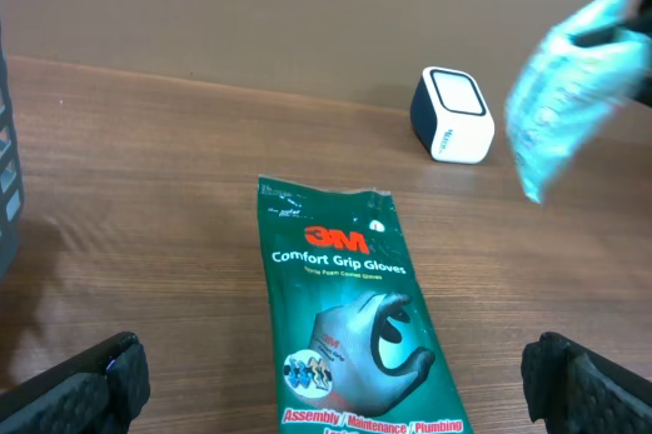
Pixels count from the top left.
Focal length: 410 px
For the fingertips to meet the packet near x=363, y=375, what sideways, vertical and forward/back shift is required in centimeters? Reply in plain English. -> Estimate: 1.4 centimetres to the right, 12.9 centimetres down and 10.8 centimetres forward.
